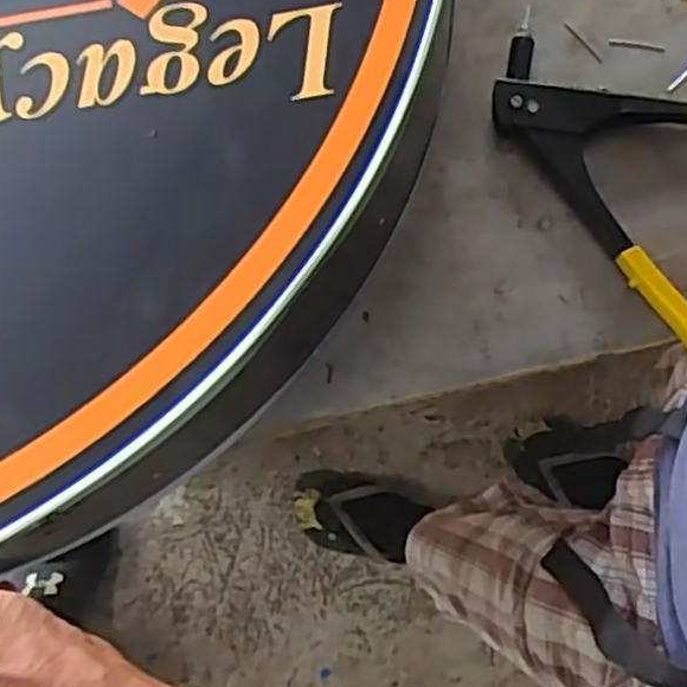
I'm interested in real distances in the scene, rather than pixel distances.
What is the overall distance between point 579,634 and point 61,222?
41.5cm

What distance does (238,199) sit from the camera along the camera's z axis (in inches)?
18.28

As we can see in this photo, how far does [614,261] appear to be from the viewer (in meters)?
0.59

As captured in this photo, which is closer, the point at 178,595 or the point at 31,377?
the point at 31,377

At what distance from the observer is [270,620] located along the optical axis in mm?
1322

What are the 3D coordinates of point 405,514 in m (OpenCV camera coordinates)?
(0.094, 0.247, 1.258)

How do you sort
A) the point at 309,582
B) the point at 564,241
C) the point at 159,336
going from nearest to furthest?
the point at 159,336
the point at 564,241
the point at 309,582

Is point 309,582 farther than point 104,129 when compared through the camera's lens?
Yes

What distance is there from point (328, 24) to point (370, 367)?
239 millimetres

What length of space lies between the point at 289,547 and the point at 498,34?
2.982 ft

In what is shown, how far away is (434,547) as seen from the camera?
0.82 meters

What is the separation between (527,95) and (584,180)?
75 mm

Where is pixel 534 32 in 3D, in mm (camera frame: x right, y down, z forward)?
(147, -241, 621)

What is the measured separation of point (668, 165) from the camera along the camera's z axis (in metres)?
0.60

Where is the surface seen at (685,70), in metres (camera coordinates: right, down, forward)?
(0.261, -0.209, 0.605)

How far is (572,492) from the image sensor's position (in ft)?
4.18

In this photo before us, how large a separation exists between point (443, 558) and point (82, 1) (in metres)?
0.56

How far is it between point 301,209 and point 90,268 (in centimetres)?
11.6

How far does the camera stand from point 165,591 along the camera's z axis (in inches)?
52.62

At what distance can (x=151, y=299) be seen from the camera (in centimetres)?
46.1

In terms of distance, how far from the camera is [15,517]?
1.474ft

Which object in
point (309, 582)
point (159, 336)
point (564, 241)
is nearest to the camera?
point (159, 336)
